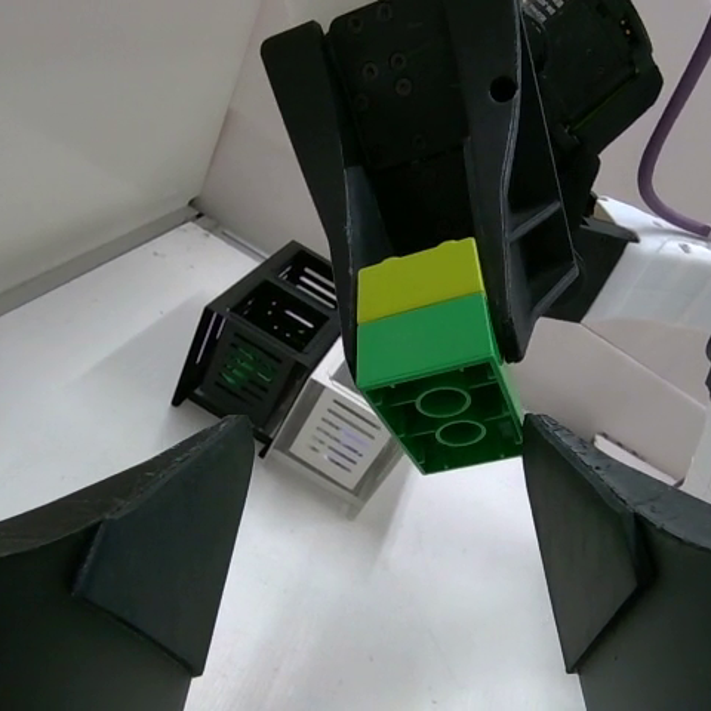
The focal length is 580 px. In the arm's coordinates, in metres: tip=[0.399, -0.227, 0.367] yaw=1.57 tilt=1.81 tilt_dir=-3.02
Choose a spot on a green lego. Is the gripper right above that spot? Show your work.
Green lego: at (433, 378)
Where the gripper would land: (383, 426)
Offset right in the picture ≈ 0.002 m
Offset up in the picture ≈ -0.005 m, ignoring height (the point only appears above the landing spot because of the viewpoint)
Picture right, in the arm's axes = (cos(yaw), sin(yaw)) = (cos(1.57), sin(1.57)) = (0.001, 1.000)
Picture up, in the arm's axes = (-sin(yaw), cos(yaw)) = (-1.000, 0.001)
Move = offset right × picture right + offset up × picture up = 0.002 × (0.001, 1.000) + (-0.005) × (-1.000, 0.001) = (0.005, 0.002) m
Goal = tip + move = (0.399, -0.227) + (0.005, 0.002) = (0.404, -0.225) m
Length of the move = √(0.005² + 0.002²) = 0.005 m
Lined up (within 0.02 m)? 0.005 < 0.02, so yes
